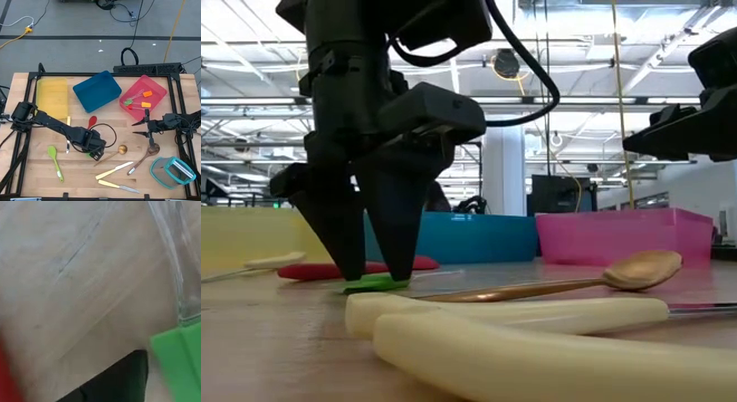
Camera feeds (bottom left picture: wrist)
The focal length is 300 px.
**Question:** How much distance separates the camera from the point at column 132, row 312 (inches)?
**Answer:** 3.5 inches

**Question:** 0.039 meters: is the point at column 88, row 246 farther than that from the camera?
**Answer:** Yes

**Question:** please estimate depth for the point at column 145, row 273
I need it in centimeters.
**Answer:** 8.6 centimeters

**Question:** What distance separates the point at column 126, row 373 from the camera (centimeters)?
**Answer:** 8.2 centimeters

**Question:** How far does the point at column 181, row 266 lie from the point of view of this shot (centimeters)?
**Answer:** 8.4 centimeters

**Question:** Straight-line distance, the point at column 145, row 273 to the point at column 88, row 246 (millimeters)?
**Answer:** 17 millimeters

